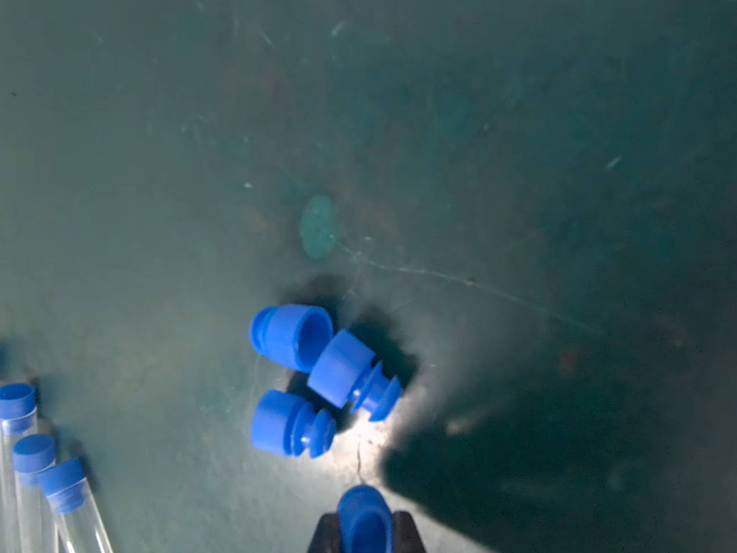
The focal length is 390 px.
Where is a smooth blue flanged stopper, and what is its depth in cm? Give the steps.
Position in the image: (344, 377)
Endpoints: (321, 353), (392, 407)
Apparent size = √((392 - 321)² + (407 - 353)²) = 89 px
Actual size ≈ 2.1 cm
Distance from the camera = focal length × actual size / apparent size = 390 × 2.1 / 89 = 9.2 cm
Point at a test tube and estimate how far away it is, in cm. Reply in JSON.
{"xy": [66, 487], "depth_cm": 17.5}
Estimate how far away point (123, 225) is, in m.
0.14
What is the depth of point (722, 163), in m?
0.07
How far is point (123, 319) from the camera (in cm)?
15.2
